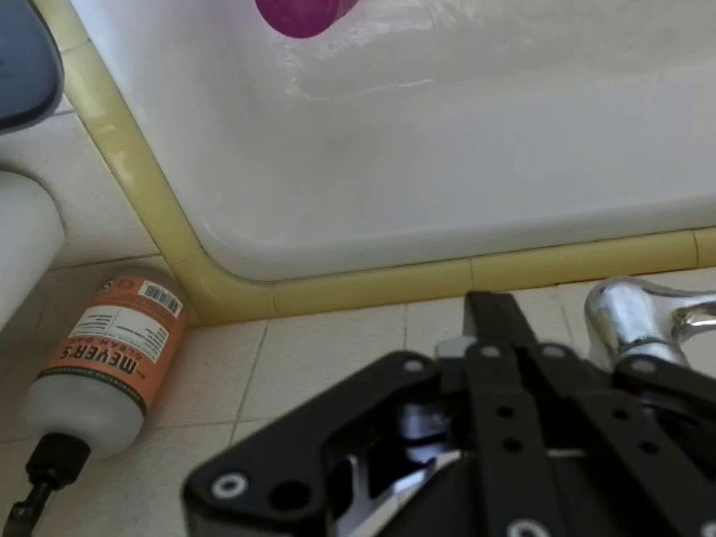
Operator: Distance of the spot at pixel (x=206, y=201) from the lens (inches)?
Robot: 15.6
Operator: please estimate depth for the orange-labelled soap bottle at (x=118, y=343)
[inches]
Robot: 13.7
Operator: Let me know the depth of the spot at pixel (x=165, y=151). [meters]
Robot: 0.370
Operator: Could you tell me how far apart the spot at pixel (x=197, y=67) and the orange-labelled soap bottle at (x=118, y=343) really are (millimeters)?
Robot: 200
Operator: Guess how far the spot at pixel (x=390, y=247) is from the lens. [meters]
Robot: 0.410
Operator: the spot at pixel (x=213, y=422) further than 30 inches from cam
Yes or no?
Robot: no
